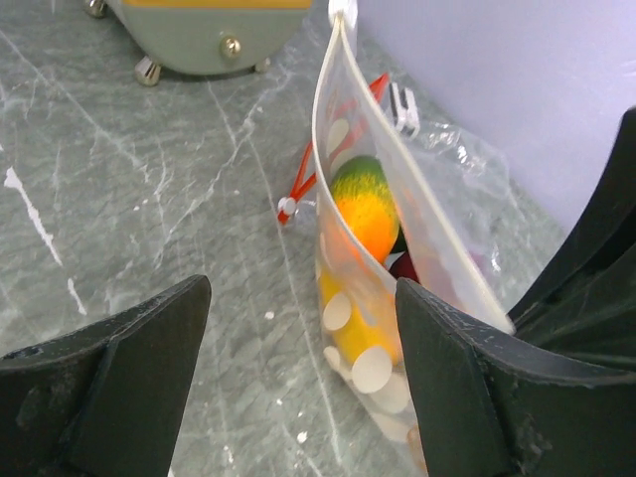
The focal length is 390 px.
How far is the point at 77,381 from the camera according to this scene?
6.8 cm

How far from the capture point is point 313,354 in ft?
1.032

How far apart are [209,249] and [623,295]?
0.284 m

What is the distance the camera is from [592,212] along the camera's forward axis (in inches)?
5.44

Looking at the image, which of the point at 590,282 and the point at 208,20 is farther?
the point at 208,20

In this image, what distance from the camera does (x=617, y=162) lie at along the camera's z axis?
132 mm

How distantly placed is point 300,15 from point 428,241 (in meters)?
0.400

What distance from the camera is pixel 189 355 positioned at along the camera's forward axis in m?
0.127

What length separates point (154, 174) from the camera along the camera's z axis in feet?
1.168

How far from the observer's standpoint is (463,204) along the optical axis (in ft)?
1.700

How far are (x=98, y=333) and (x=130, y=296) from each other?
218mm

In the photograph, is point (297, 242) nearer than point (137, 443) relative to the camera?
No

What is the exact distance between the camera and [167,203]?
34.4 centimetres

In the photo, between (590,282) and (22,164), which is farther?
(22,164)

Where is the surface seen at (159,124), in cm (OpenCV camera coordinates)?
(-16.0, -11.8, 39.2)

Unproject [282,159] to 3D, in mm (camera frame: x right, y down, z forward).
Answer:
(-38, -91, 432)

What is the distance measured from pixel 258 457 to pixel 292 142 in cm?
32.6

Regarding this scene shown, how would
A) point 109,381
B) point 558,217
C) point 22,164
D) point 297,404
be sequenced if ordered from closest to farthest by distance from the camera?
point 109,381 → point 297,404 → point 22,164 → point 558,217

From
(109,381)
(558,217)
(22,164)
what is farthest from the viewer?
(558,217)

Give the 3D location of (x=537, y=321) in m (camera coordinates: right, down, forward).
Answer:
(0.081, 0.030, 0.142)

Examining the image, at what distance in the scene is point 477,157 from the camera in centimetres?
60.8

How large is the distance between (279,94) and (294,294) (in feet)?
0.940
